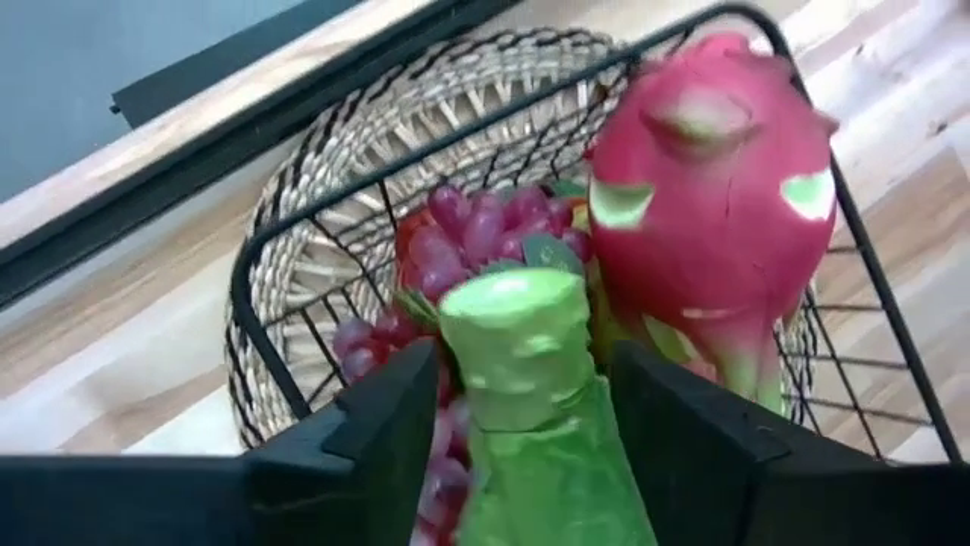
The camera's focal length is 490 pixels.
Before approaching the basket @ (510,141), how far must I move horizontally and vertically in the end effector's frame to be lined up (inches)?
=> right by 0.1in / up by 1.2in
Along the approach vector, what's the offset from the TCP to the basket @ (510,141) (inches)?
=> 8.0in
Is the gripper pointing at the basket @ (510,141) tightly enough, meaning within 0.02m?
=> no
